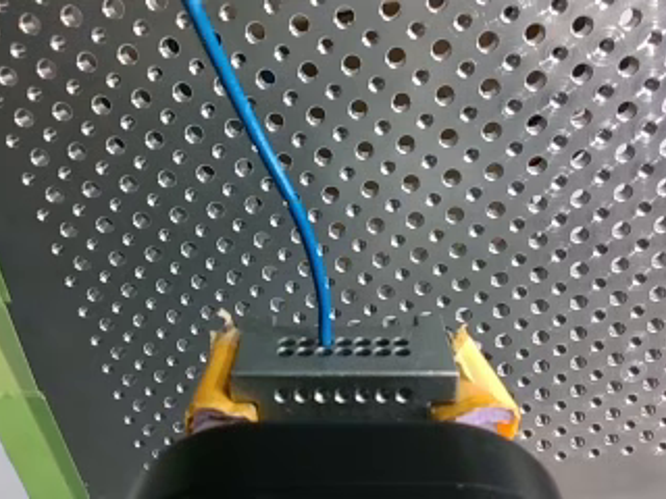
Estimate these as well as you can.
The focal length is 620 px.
Q1. For the log: distance between the black connector at pixel 344,364 and the spot at pixel 448,44?
A) 35 centimeters
B) 58 centimeters
C) 97 centimeters
D) 21 centimeters
A1. D) 21 centimeters

Q2. For the log: distance between the spot at pixel 604,456 and the spot at pixel 342,194?
A) 23 centimeters
B) 11 centimeters
A2. A) 23 centimeters

Q3. For the log: distance between the spot at pixel 350,150 and the spot at pixel 642,75?
A) 44 centimeters
B) 13 centimeters
C) 24 centimeters
A3. B) 13 centimeters

Q4. For the log: distance between the spot at pixel 132,290 and the spot at pixel 53,410?
A) 21 centimeters
B) 6 centimeters
C) 11 centimeters
D) 3 centimeters
A4. C) 11 centimeters

